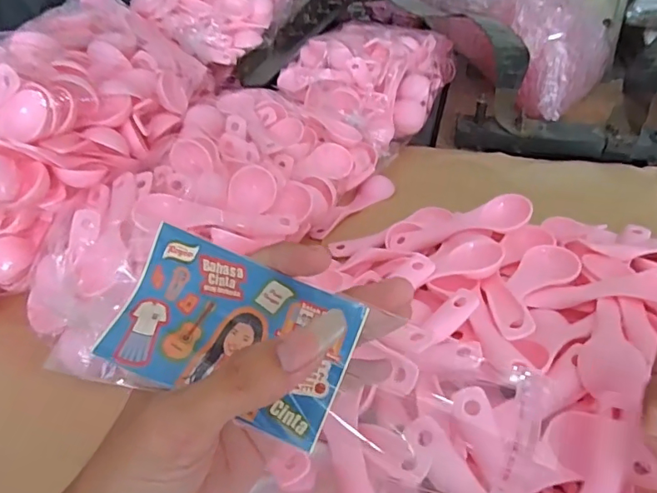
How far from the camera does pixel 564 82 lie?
1.877 feet

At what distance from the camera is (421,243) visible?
40.9 centimetres

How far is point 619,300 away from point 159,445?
0.28 meters

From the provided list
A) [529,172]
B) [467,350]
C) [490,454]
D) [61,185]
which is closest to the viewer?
[490,454]

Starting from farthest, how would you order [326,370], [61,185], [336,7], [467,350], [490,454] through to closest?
1. [336,7]
2. [61,185]
3. [467,350]
4. [490,454]
5. [326,370]

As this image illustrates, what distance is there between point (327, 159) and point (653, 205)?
12.09 inches

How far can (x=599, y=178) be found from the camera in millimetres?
498

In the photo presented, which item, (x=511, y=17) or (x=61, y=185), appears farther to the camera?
(x=511, y=17)

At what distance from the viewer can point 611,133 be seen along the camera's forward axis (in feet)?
1.74

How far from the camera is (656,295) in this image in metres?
0.30

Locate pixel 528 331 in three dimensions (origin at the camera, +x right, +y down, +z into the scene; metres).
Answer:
(0.114, 0.049, 0.283)

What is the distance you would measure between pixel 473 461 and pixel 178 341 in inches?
6.15

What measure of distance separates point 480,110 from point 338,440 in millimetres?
427

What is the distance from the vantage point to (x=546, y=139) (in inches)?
21.01

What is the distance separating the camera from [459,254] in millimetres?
341

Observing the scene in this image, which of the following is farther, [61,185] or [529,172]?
[529,172]

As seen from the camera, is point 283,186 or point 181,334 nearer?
point 181,334

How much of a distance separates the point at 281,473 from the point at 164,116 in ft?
1.07

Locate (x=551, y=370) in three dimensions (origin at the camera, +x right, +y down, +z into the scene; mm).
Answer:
(122, 68, 270)

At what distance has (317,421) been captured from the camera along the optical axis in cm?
18.9

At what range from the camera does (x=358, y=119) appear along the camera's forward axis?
0.50 meters

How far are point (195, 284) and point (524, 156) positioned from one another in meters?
0.45

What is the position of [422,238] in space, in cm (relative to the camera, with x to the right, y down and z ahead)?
(7.8, -0.6, 41.2)
